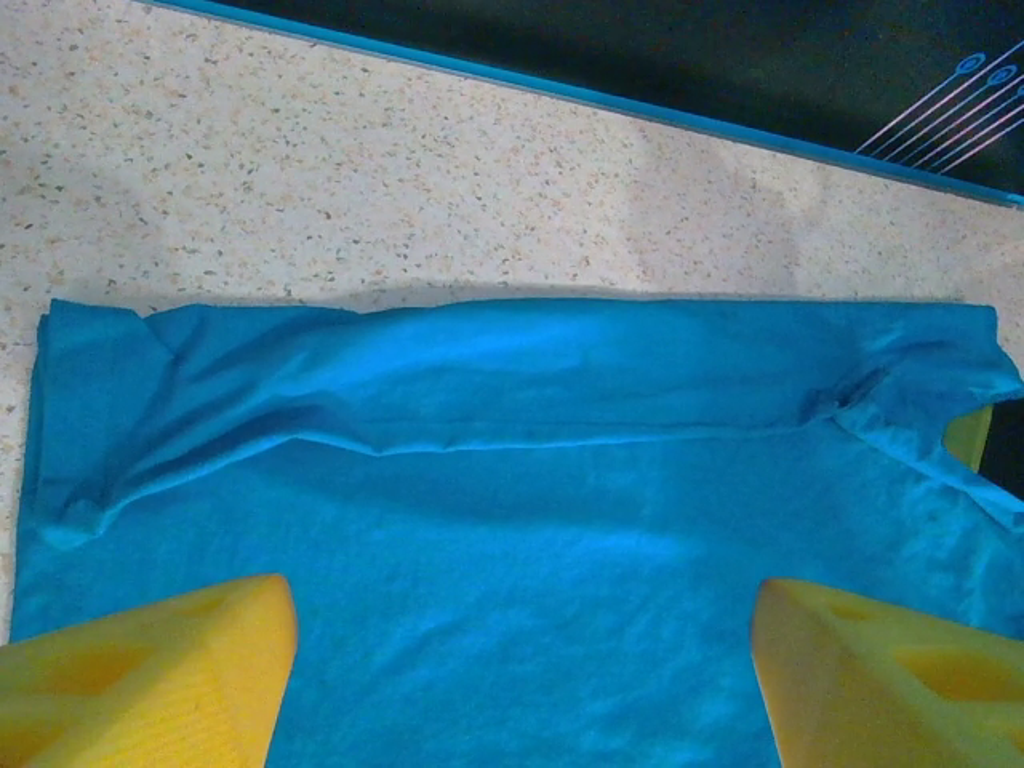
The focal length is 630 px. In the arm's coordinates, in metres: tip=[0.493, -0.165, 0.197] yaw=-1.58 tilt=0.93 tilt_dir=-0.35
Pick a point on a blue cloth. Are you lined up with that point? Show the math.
Blue cloth: at (524, 508)
Spot straight below the gripper: (334, 623)
Error right in the image ≈ 0.079 m
Error up in the image ≈ 0.051 m
Image right, in the arm's axes = (cos(yaw), sin(yaw)) = (cos(-1.58), sin(-1.58)) = (-0.009, -1.000)
Image up, in the arm's axes = (-sin(yaw), cos(yaw)) = (1.000, -0.009)
Move = error right × image right + error up × image up = 0.079 × (-0.009, -1.000) + 0.051 × (1.000, -0.009) = (0.050, -0.079) m
Target = tip + move = (0.493, -0.165) + (0.050, -0.079) = (0.543, -0.244) m
Distance to move = √(0.050² + (-0.079)²) = 0.093 m
Lined up (within 0.02 m)? 0.093 ≥ 0.02, so no
